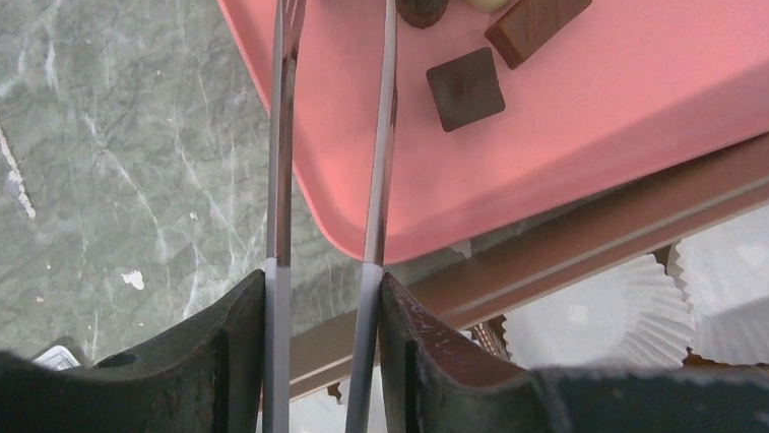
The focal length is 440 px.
Query: Which side of the gripper, from the camera's view, would a correct description put the brown bar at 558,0 on, left or right?
Result: right
Query: Which half of the photo could you skip when looking for the part of the tray at 641,91, left or right?
Result: left
Query: If the gripper was sweeping rightward in the camera view to line up with the brown bar and stopped now, which describes its error, stopped short or overshot?
Result: stopped short
